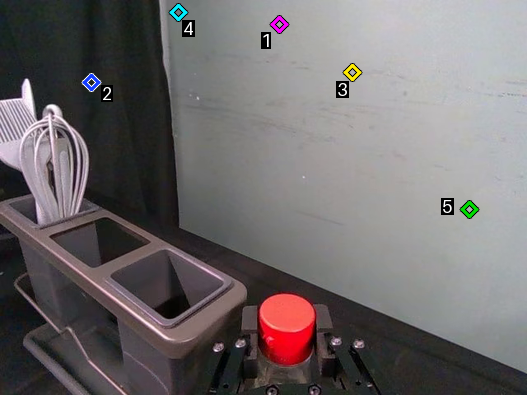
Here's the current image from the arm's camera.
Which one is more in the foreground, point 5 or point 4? Point 5.
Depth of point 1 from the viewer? Approx. 68 centimetres.
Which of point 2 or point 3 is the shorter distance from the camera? Point 3.
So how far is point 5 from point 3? Approx. 34 centimetres.
